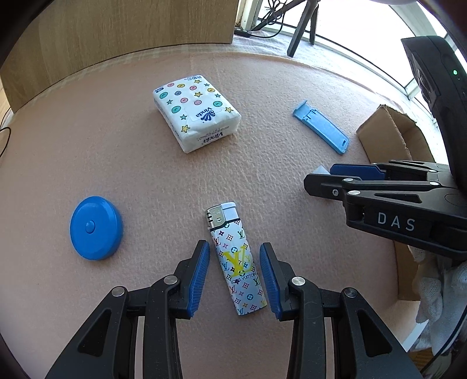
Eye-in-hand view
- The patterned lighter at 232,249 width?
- 0.9 in.
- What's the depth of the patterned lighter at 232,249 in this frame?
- 4.6 in.
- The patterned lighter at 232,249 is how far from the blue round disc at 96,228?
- 4.0 in.
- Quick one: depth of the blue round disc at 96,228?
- 4.0 in.
